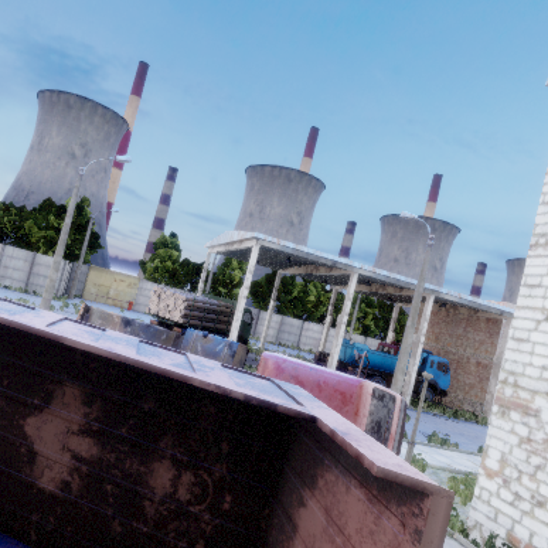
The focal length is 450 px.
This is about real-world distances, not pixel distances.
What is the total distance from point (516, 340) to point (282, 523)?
8536 mm

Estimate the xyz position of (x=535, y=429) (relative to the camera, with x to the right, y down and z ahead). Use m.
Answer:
(5.41, 3.29, 10.31)

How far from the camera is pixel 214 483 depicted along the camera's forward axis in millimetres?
5387

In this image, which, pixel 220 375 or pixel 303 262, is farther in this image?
pixel 303 262

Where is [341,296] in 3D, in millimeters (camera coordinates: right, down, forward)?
(9348, 3389, 67359)

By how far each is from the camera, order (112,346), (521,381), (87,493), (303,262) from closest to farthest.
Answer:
(112,346) → (87,493) → (521,381) → (303,262)

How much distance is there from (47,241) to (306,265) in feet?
82.2

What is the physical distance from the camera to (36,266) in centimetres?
3908

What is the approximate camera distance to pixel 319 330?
5902 centimetres

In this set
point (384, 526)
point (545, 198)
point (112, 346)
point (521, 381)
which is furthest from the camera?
point (545, 198)

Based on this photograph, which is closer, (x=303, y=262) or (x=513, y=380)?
(x=513, y=380)

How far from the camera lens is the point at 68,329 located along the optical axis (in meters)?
5.17

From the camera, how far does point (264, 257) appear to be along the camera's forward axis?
37291 mm

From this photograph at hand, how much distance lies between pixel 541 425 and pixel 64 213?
44538 millimetres

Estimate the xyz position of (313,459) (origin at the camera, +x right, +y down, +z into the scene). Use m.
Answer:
(0.36, 1.84, 4.55)

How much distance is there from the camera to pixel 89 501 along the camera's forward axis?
5.56m

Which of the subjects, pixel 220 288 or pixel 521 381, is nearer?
pixel 521 381

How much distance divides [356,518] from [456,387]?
126 ft

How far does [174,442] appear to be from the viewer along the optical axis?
217 inches

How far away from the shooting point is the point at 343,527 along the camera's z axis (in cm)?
374

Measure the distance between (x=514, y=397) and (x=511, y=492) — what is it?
1997 mm

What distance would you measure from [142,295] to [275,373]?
151ft

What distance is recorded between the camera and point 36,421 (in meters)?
5.79
